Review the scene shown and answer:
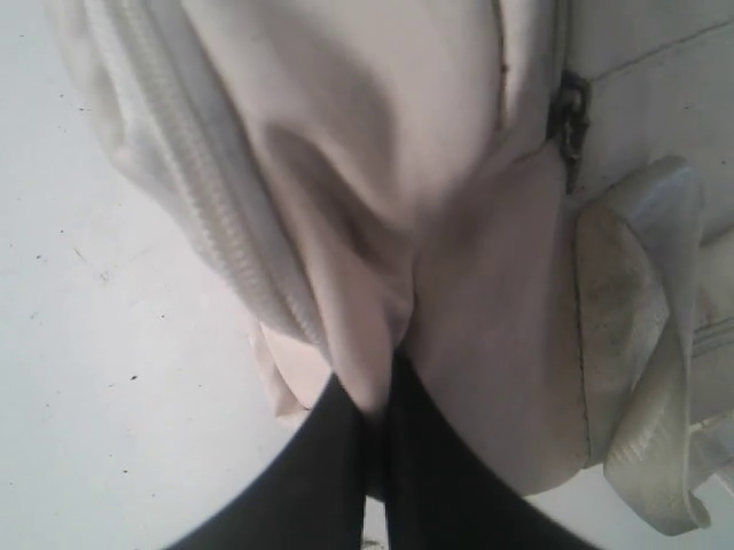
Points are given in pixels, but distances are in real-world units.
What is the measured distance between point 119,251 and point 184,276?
0.107 feet

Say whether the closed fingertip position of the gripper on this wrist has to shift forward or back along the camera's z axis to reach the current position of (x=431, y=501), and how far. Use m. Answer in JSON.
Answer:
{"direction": "back", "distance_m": 0.051}

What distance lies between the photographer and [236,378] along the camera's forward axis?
0.893 ft

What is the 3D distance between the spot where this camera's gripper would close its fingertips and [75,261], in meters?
0.209

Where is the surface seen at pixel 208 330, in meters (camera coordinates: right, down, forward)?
(-0.076, 0.039, 0.273)

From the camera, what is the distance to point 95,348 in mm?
270

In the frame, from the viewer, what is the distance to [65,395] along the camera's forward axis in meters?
0.270

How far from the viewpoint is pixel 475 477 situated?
75mm

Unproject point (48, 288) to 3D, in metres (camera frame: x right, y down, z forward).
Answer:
(-0.150, 0.018, 0.270)

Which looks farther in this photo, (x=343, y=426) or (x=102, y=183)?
(x=102, y=183)

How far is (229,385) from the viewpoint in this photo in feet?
0.892

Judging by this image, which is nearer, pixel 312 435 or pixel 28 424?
pixel 312 435

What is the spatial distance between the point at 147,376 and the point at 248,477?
6.8 cm

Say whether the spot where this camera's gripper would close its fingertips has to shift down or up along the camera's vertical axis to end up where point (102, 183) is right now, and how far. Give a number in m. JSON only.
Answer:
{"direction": "up", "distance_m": 0.064}

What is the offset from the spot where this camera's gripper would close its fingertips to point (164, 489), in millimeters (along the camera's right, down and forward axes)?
(-98, 83, 153)

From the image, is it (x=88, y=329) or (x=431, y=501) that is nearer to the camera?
(x=431, y=501)

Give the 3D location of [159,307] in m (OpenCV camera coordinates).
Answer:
(-0.099, 0.028, 0.272)

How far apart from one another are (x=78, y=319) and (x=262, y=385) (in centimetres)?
9.2

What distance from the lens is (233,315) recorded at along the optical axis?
0.899 feet

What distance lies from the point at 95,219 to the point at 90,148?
35mm

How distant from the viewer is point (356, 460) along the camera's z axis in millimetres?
84

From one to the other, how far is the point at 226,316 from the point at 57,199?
9.8 cm

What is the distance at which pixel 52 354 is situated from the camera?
269 mm

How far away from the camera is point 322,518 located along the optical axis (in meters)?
0.065

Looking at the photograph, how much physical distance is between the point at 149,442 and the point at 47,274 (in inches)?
3.69
